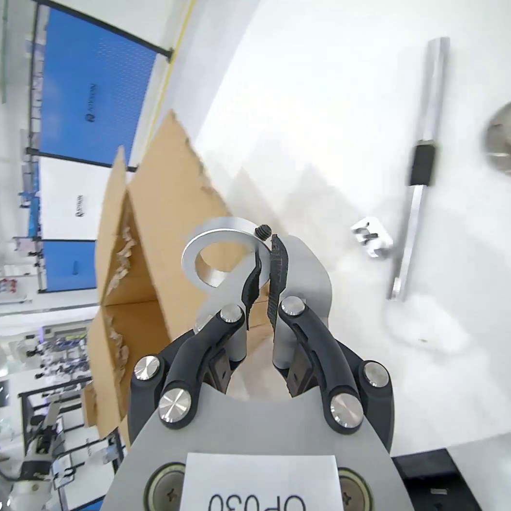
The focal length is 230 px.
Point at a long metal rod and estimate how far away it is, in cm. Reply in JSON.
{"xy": [418, 165], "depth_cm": 18.2}
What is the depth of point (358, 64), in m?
0.233
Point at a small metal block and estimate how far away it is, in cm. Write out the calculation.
Location: (370, 237)
Endpoints: (361, 220), (387, 257)
Size in pixels = √((387 - 361)² + (257 - 220)²) = 45 px
True size ≈ 4.5 cm
Distance = focal length · true size / size in pixels = 230 · 4.5 / 45 = 23.0 cm
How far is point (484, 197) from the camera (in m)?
0.162
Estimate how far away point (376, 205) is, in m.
0.224
